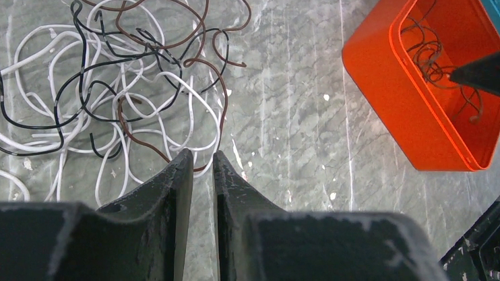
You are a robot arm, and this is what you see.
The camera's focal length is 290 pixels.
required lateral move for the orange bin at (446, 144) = Right.
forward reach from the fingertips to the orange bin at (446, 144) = 8.4 centimeters.
